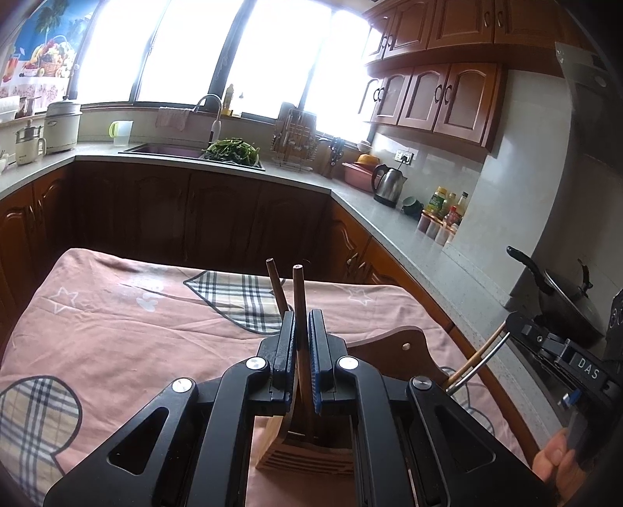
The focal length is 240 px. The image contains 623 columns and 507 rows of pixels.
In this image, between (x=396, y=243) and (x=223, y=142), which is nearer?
(x=396, y=243)

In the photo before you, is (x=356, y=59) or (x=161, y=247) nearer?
(x=161, y=247)

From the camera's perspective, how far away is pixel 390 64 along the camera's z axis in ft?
3.439

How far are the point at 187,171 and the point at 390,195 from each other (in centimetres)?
109.5

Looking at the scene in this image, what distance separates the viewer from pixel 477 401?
0.280 meters

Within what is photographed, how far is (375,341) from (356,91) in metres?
1.964

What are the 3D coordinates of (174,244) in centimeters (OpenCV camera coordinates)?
(-66.5, -6.0, 115.3)

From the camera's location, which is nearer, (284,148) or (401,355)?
(401,355)

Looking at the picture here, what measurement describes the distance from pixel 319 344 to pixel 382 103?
1607 mm

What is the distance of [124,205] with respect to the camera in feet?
3.166

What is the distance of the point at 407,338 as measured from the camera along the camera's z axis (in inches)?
5.93

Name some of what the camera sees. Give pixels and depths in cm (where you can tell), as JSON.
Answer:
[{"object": "brown wooden chopstick", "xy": [299, 296], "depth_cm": 12.9}, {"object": "black pan", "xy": [565, 300]}, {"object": "wooden utensil holder", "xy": [304, 456], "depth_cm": 12.6}, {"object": "kettle", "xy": [388, 187], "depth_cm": 128.8}]

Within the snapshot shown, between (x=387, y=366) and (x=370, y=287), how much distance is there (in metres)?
0.398

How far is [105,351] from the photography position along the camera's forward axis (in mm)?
211

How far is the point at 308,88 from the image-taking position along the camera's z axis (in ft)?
4.951

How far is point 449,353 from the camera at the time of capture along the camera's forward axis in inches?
15.13

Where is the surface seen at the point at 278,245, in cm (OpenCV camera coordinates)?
(-11.7, -5.9, 129.7)

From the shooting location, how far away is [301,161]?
4.779 ft
